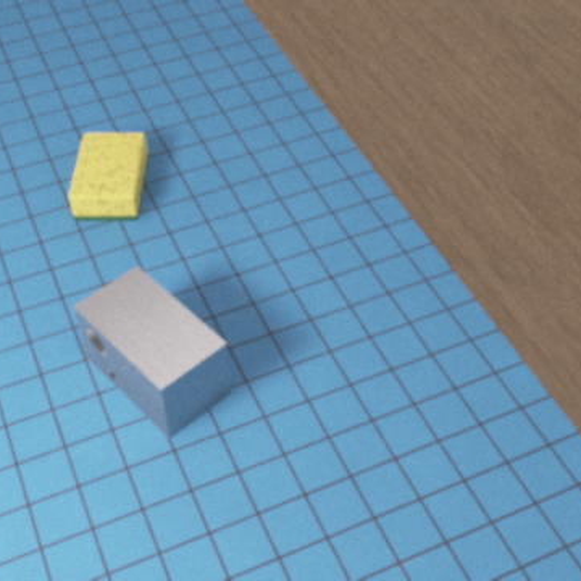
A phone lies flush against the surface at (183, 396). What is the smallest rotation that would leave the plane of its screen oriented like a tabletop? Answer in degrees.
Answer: Roughly 90 degrees.
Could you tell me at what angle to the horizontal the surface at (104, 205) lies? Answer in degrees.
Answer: Roughly 89 degrees.
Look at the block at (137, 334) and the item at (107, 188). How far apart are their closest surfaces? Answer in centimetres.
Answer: Roughly 12.1 cm.
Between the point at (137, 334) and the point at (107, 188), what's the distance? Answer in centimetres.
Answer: Roughly 21.2 cm.
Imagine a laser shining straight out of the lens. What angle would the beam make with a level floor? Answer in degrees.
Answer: Roughly 48 degrees.
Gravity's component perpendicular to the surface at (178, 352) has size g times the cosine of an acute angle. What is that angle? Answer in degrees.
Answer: Roughly 0 degrees.
